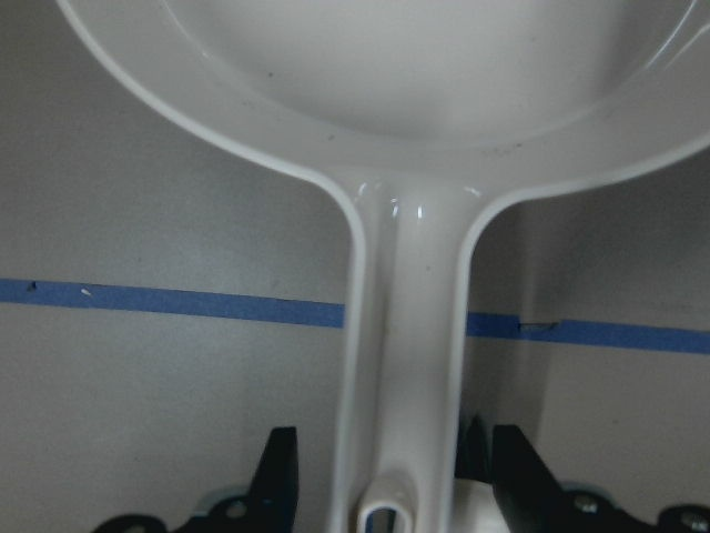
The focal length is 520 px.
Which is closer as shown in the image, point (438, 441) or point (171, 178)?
point (438, 441)

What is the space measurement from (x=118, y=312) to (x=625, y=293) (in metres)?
0.198

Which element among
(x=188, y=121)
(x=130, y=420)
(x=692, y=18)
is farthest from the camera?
(x=130, y=420)

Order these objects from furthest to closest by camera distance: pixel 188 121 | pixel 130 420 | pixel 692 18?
pixel 130 420 → pixel 692 18 → pixel 188 121

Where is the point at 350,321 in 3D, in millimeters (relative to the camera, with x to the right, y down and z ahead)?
(-2, 20, 192)

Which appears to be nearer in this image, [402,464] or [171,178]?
[402,464]

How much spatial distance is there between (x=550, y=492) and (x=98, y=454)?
0.188 m

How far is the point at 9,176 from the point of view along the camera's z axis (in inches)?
7.62

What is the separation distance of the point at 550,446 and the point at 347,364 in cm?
9.3

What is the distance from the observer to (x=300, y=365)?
208 mm

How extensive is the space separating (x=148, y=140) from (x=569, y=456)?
20.9 centimetres

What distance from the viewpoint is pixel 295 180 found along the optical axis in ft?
0.628

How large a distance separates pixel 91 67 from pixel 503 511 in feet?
0.642

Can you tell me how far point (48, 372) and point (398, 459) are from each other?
15.7cm

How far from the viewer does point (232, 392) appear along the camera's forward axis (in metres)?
0.211

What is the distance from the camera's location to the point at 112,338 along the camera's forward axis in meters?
0.207

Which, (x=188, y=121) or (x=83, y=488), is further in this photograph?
(x=83, y=488)

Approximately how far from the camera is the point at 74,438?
21.7cm

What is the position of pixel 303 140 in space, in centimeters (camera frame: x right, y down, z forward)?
(-1.8, -4.4, 17.6)

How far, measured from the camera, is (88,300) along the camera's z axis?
0.667ft

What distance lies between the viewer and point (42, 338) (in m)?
0.207

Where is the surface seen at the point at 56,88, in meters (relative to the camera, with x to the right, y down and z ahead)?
(-0.109, -0.065, 0.186)

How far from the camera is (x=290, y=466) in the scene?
0.124m
